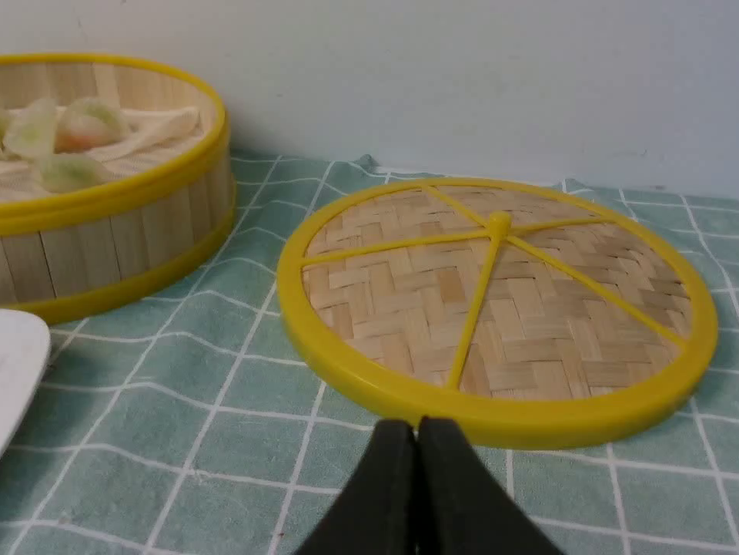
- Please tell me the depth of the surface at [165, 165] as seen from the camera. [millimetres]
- Roughly 396 millimetres from the viewpoint.
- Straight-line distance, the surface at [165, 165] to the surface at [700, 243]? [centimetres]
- Around 36.3 centimetres, point to point.
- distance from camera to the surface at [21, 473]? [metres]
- About 0.299 metres from the camera.
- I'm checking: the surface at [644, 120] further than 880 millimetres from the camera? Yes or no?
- No
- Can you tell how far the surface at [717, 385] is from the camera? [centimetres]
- 35.7 centimetres, roughly.
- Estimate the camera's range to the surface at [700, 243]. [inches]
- The depth is 19.3 inches.
